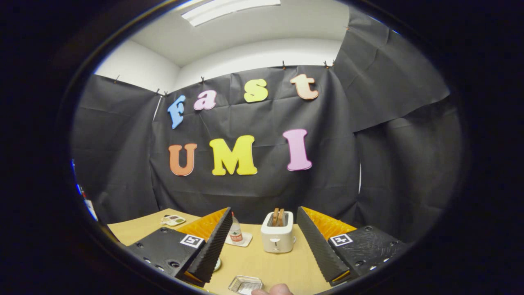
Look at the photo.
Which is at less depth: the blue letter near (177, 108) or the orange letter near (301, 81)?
the orange letter
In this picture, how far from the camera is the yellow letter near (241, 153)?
35.0 inches
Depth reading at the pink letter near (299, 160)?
31.9 inches
